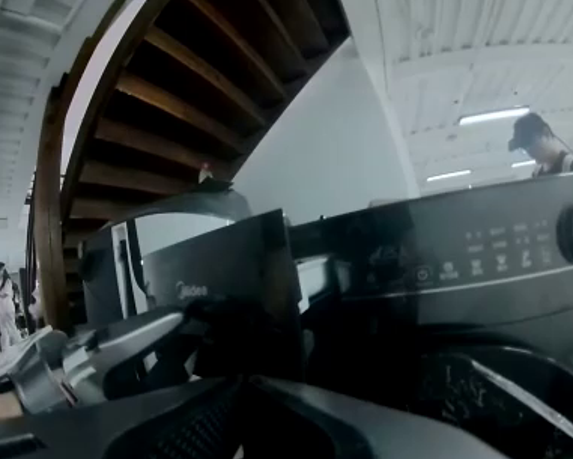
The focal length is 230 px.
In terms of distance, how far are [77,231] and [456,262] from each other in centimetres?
191.4

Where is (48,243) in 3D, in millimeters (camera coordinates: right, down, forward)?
(-1389, 24, 904)

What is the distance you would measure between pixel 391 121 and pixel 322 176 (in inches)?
29.60

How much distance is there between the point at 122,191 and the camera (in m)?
1.309

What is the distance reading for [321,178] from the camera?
176.2cm

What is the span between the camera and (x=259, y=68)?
1415 millimetres

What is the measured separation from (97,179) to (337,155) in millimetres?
1652

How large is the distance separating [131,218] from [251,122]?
4.752ft

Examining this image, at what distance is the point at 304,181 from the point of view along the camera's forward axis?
180.0 centimetres

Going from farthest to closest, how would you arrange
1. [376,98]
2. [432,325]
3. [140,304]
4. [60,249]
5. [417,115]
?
[417,115], [376,98], [60,249], [140,304], [432,325]

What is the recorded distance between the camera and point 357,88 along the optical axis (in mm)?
1692

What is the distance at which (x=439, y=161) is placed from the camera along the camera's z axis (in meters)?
3.907

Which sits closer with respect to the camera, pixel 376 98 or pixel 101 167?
pixel 101 167

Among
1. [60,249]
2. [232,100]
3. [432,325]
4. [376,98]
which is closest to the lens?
[432,325]

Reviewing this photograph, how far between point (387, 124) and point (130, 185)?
73.89 inches

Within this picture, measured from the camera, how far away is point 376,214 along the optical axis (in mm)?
234

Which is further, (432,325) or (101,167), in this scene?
(101,167)

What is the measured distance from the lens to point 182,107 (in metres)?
1.271

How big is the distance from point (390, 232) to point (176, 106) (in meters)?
1.470

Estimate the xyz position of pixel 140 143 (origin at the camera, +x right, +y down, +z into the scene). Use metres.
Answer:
(-0.862, -0.555, 1.185)

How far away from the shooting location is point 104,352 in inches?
4.48

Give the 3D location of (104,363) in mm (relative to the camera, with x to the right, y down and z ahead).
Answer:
(-129, 93, 111)

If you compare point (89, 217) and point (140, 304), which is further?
point (89, 217)
